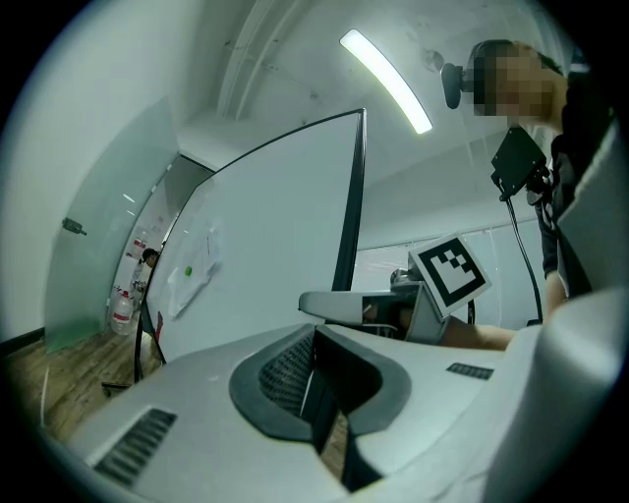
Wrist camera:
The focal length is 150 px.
1. Find the distance between the spot at (421, 196) and the camera.
I'd estimate 6.9ft.
2. Tell me which of the spot at (390, 121) and the spot at (442, 193) sits nearer to the lens.
Going with the spot at (390, 121).
3. distance camera the spot at (425, 271)
Somewhere near 0.4ft.
